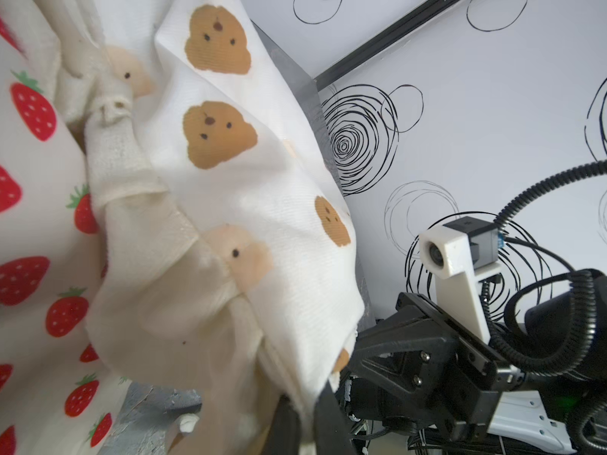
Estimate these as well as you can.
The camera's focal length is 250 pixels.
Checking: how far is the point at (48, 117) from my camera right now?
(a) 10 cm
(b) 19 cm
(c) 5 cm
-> (a)
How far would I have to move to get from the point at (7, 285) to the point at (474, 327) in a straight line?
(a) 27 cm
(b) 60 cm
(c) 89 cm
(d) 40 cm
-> (a)
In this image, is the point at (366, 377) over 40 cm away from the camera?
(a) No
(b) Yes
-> (a)
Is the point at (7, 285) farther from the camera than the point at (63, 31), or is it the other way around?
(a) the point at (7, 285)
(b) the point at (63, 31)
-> (b)
